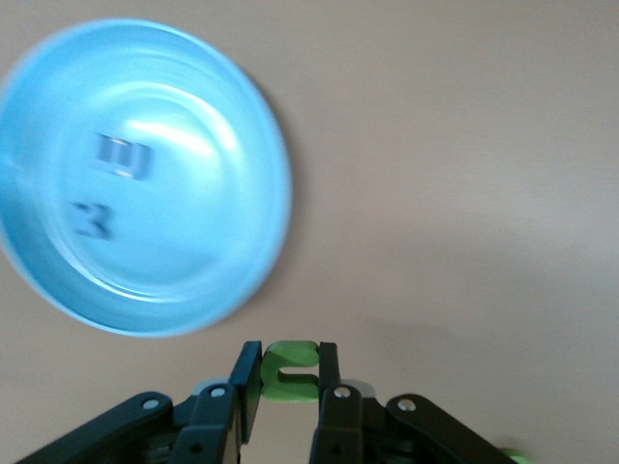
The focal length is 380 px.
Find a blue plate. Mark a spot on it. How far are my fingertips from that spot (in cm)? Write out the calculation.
Where the fingertips would meet: at (289, 377), depth ≈ 16.4 cm
Blue plate: at (145, 171), depth ≈ 25.5 cm
Ahead = object depth - fingertip depth = 25.5 - 16.4 = 9.1 cm
Right of the fingertips ≈ -10.4 cm
Down from the fingertips ≈ -10.6 cm
Distance = sqrt(ahead^2 + right^2 + down^2) = sqrt(9.1^2 + (-10.4)^2 + (-10.6)^2) = 17.4 cm
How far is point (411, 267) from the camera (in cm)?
25.8
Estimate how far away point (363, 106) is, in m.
0.244
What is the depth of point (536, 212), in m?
0.247
